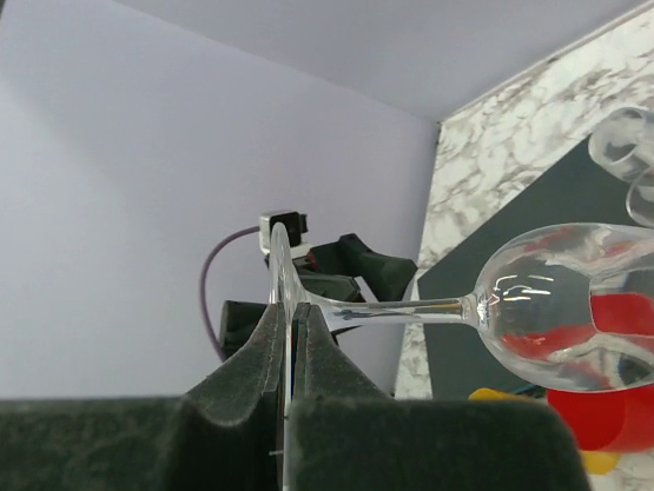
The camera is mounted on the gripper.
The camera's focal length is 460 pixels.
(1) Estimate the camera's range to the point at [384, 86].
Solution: 105.2 cm
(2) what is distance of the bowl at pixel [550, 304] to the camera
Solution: 17.5 cm
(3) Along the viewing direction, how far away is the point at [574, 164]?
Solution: 65.7 cm
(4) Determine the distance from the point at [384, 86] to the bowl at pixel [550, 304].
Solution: 95.8 cm
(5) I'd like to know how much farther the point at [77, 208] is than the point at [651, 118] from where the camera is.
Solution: 42.5 cm
